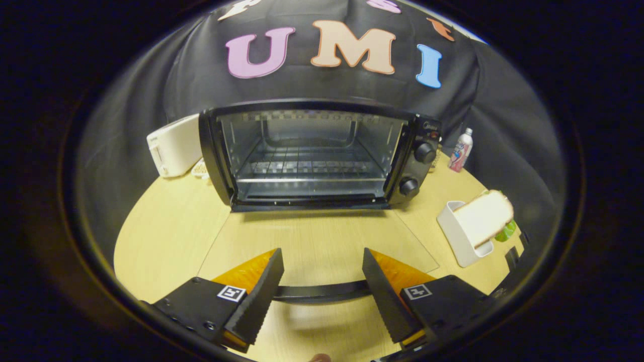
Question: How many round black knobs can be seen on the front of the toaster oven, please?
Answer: Two knobs.

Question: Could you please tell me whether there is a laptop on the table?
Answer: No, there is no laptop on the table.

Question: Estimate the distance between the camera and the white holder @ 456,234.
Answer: About 21.4 cm

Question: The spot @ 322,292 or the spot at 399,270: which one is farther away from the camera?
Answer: The spot @ 322,292

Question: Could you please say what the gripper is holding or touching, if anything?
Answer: Nothing; it is empty.

